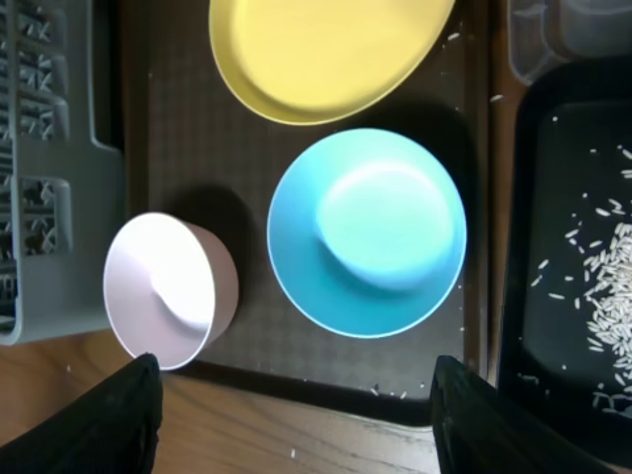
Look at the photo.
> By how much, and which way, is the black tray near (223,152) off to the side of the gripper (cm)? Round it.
left 6 cm
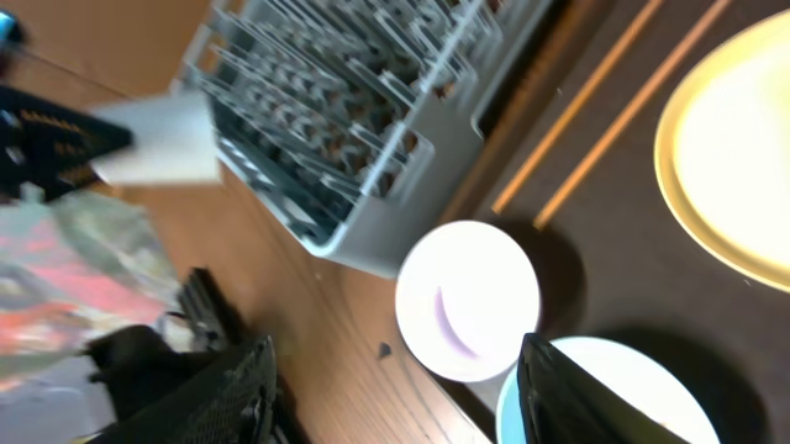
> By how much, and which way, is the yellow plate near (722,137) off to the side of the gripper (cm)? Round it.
right 22 cm
